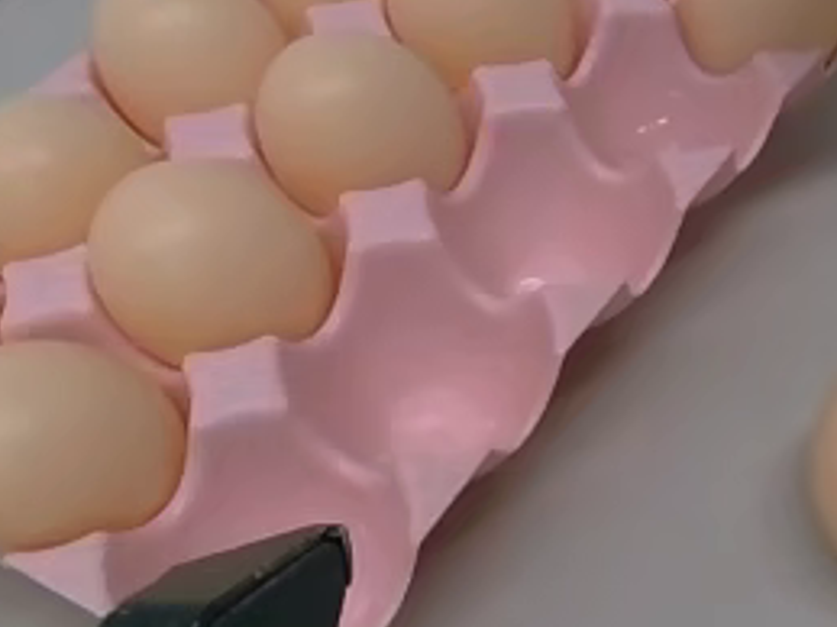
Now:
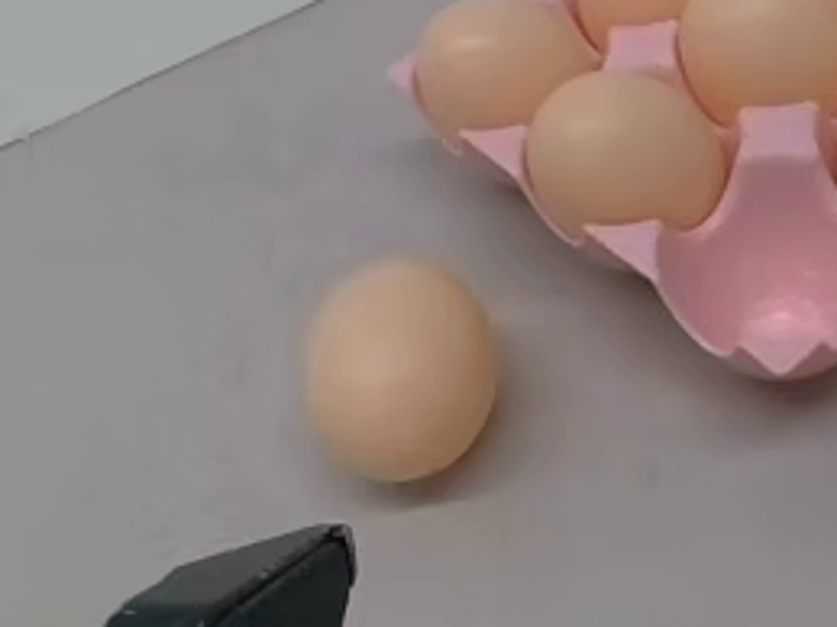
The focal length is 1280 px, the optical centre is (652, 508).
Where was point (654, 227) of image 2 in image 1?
[96, 541]
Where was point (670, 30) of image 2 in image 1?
[80, 261]
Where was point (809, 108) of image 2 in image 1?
[269, 345]
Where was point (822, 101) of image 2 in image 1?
[283, 332]
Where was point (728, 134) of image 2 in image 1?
[177, 381]
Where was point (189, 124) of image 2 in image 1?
out of view
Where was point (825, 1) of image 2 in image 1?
[265, 204]
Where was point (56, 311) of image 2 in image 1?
out of view
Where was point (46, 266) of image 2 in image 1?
out of view
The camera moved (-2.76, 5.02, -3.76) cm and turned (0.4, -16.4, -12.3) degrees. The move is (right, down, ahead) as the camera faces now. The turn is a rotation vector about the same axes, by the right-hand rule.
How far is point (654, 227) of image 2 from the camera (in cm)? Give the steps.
Same point in image 1: (96, 541)
Lens distortion: small
Corrected for the turn = (96, 541) rotated by (-0.4, 16.4, 12.3) degrees = (495, 474)
Parallax in y = 474 − 227 = 247 px
Pixels from centre = 474 − 508 = -34 px
Depth = (focal length × move down − pixels from centre × move ahead) / parallax = (1280 × 5.02 − (-34) × (-3.76)) / 247 = (6425.6 − 127.84) / 247 = 6297.76 / 247 = 25.5 cm
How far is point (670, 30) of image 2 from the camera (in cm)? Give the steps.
Same point in image 1: (80, 261)
Lens distortion: small
Corrected for the turn = (80, 261) rotated by (-0.4, 16.4, 12.3) degrees = (535, 218)
Parallax in y = 218 − 30 = 188 px
Pixels from centre = 218 − 508 = -290 px
Depth = (focal length × move down − pixels from centre × move ahead) / parallax = (1280 × 5.02 − (-290) × (-3.76)) / 188 = (6425.6 − 1090.4) / 188 = 5335.2 / 188 = 28.4 cm
